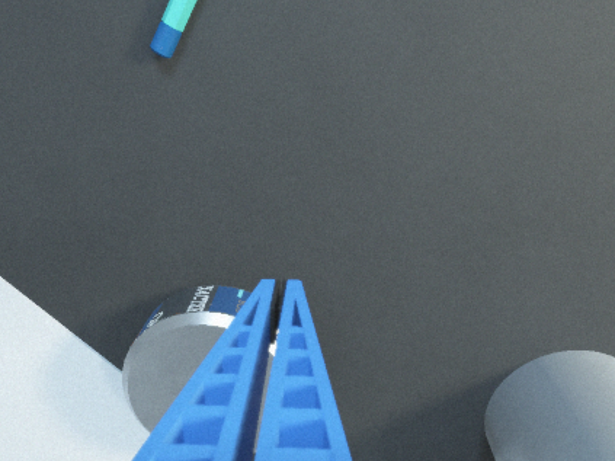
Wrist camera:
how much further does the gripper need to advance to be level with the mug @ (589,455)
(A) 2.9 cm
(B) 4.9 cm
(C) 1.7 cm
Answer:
B
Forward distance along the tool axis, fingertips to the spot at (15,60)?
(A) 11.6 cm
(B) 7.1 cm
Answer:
A
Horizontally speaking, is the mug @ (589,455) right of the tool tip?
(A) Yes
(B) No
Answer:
A
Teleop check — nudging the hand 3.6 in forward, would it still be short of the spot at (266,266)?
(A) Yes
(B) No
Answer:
A
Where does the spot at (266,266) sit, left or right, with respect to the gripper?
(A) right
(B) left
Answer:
B
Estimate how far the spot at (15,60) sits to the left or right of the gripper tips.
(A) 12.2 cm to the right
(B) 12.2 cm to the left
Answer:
B
